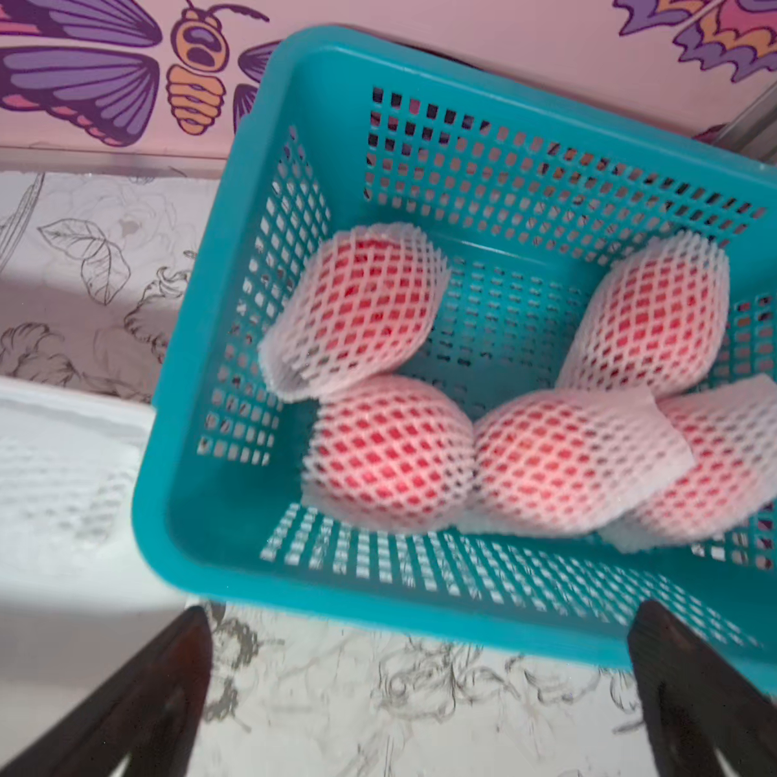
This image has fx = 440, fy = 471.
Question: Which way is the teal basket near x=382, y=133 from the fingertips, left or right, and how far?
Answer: 0.026m to the left

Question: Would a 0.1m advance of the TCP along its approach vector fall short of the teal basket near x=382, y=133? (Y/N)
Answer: Y

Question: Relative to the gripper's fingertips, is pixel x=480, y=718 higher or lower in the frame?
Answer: lower

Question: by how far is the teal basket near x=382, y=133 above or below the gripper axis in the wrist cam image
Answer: 0.094m up

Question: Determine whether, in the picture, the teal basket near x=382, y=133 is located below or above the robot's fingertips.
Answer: above

